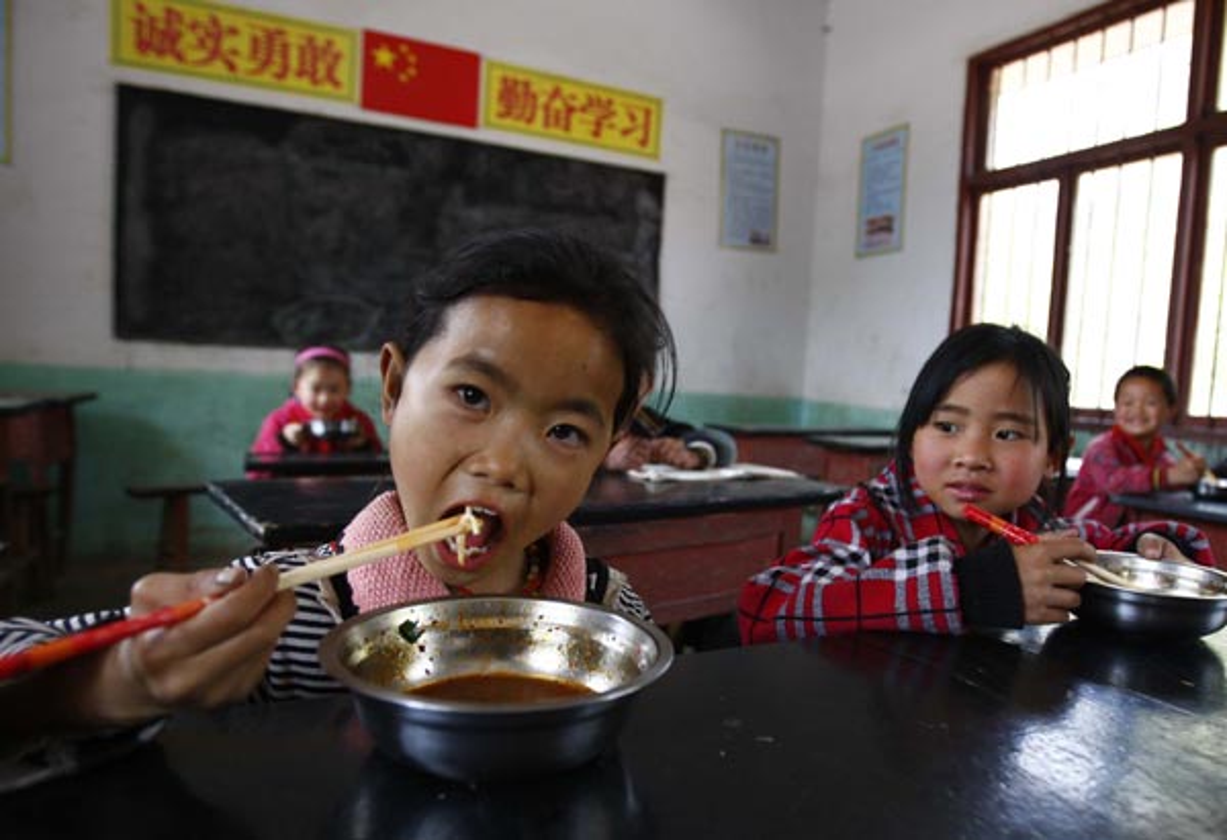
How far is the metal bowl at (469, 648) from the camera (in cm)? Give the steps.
Edge pixels: (325, 668), (674, 652)
Real size ≈ 30.0 cm
Size in pixels = √((674 - 325)² + (668 - 652)²) = 349 px
Focal length ≈ 790 px
Depth = focal length × real size / size in pixels = 790 × 30.0 / 349 = 67.9 cm
